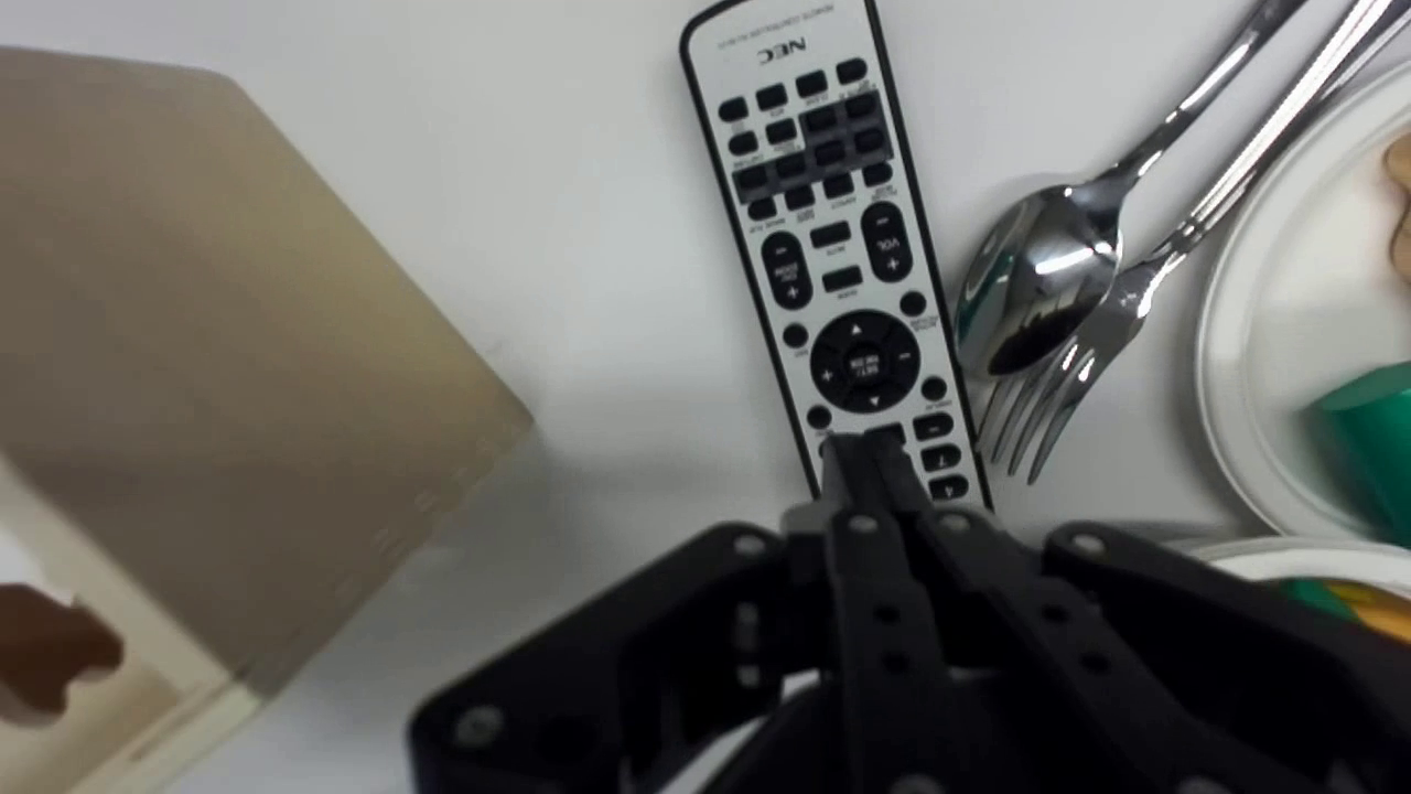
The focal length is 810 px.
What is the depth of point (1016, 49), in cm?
21.9
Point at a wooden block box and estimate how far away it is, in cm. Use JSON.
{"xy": [257, 411], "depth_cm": 16.8}
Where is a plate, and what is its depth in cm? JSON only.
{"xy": [1305, 315], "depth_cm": 22.9}
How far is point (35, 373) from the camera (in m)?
0.13
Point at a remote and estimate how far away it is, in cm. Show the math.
Location: (781, 56)
Edge pixels: (749, 280), (929, 237)
Size in pixels = sqrt((929 - 749)^2 + (280 - 237)^2) = 185 px
Physical size ≈ 5.0 cm
Depth = focal length * physical size / size in pixels = 810 * 5.0 / 185 = 21.9 cm
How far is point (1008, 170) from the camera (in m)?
0.23
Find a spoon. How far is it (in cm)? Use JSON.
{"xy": [1045, 266], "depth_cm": 22.1}
